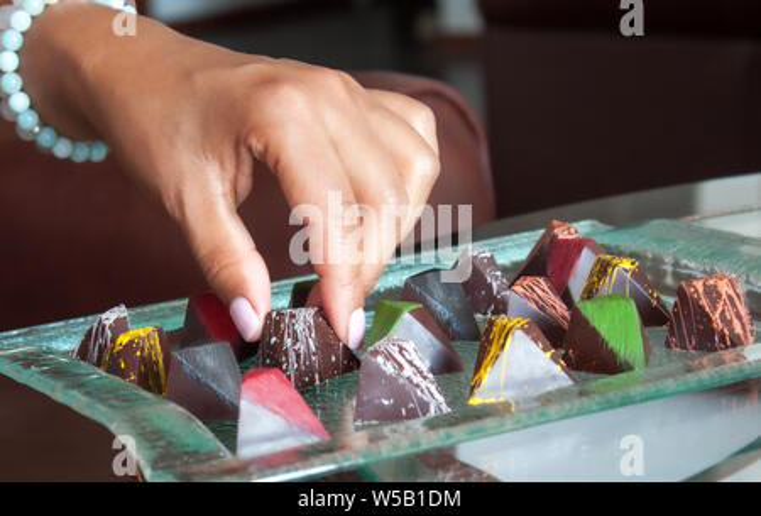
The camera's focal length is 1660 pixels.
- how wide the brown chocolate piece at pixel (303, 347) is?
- 2.7 centimeters
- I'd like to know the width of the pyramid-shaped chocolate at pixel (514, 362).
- 2.3 centimeters
